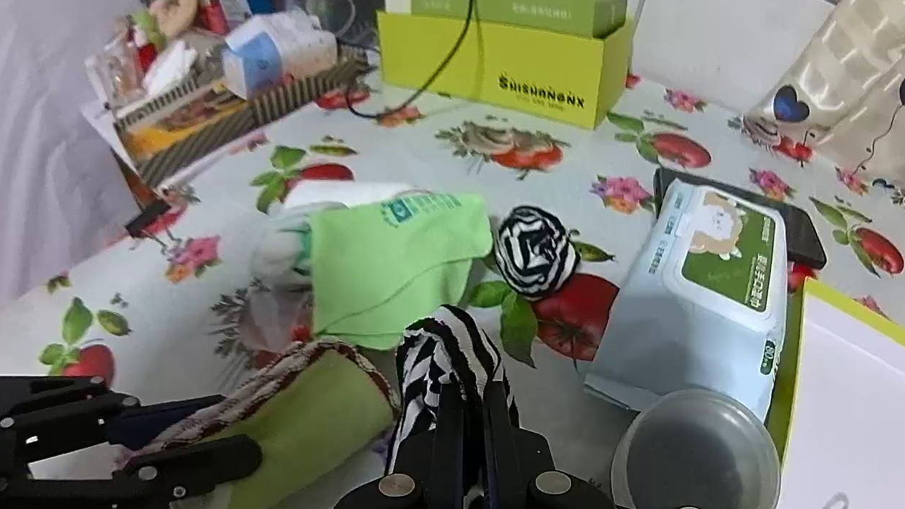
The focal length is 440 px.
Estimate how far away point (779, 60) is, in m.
0.377
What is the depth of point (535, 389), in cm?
22.7
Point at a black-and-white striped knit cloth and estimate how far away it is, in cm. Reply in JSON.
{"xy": [536, 258], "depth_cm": 25.6}
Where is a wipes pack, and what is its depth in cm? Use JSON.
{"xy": [700, 307], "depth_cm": 18.4}
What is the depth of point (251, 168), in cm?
38.8
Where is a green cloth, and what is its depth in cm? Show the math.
Pixel: (392, 261)
Edge pixels: (313, 273), (469, 270)
Size in the image = sqrt((469 - 313)^2 + (273 - 270)^2) = 156 px
Real size ≈ 8.5 cm
Distance from the camera = focal length * real size / size in the image = 440 * 8.5 / 156 = 24.0 cm
